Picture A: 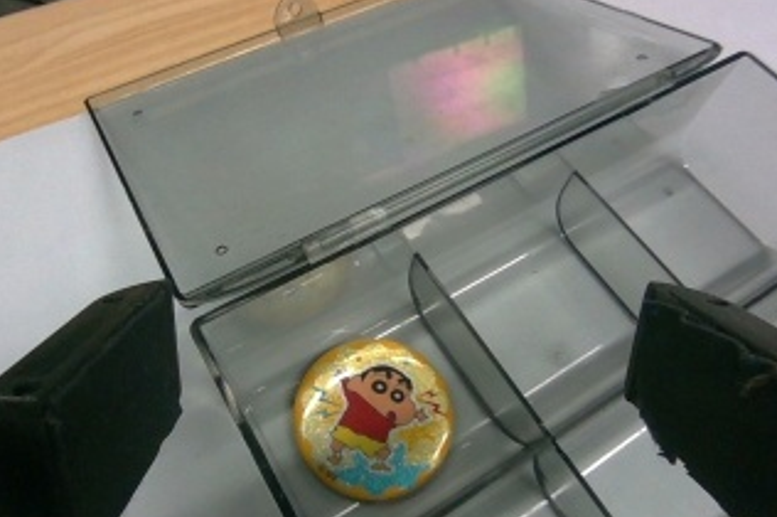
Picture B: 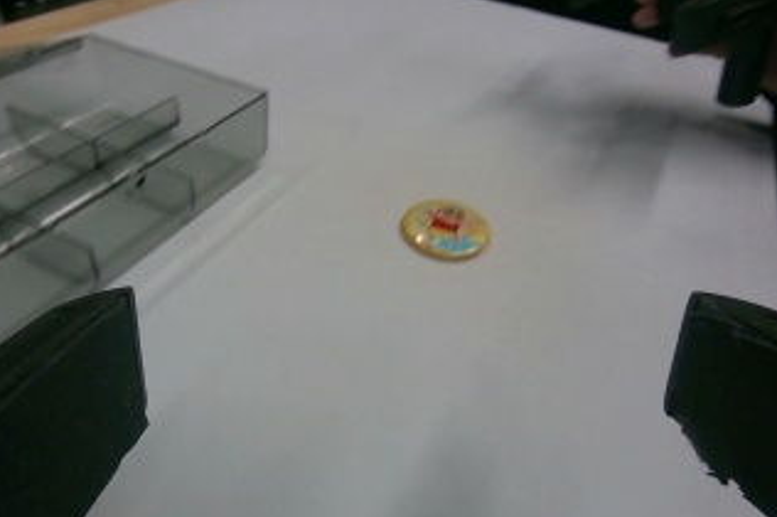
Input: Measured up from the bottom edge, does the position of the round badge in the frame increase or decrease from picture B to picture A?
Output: decrease
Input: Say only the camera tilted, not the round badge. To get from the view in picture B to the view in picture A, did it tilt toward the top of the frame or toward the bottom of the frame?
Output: toward the top of the frame
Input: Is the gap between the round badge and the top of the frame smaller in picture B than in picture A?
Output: yes
